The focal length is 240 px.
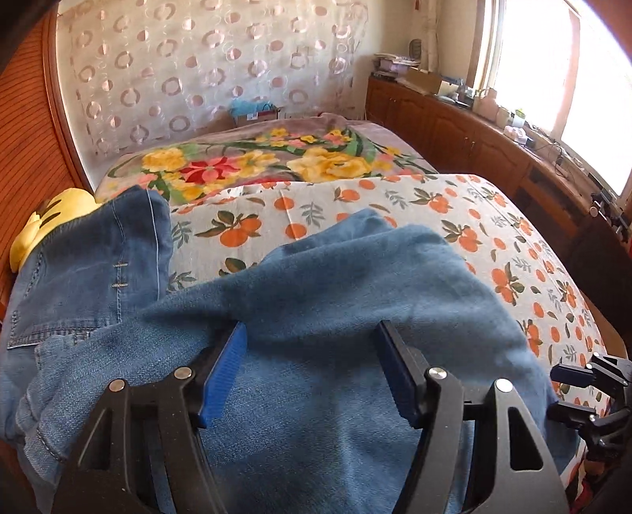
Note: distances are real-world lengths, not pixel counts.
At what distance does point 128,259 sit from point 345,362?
170 millimetres

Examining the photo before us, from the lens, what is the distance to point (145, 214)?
0.169 metres

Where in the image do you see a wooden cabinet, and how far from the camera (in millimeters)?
(454, 123), 1094 millimeters

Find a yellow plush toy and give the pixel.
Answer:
(47, 222)

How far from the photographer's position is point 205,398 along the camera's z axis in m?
0.064

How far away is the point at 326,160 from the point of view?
0.856 meters

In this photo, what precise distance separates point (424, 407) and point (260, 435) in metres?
0.078

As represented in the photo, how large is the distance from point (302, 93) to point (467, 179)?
1717 millimetres

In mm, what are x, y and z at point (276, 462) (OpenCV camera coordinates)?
(-16, 94, 87)

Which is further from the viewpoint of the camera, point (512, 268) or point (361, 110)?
point (361, 110)

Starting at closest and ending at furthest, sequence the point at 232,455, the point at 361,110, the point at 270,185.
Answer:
1. the point at 232,455
2. the point at 270,185
3. the point at 361,110

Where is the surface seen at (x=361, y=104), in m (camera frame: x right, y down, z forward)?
(0.446, -1.396, 1.734)

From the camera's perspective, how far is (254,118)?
55.28 inches

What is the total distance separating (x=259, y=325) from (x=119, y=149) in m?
2.021

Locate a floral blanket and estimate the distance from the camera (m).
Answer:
[257,162], 0.823 m

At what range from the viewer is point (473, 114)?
1041 mm

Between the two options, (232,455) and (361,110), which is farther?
(361,110)

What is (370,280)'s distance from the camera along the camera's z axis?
140 mm

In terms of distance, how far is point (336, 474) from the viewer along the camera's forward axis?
0.082 metres

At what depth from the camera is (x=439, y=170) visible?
135.0 cm
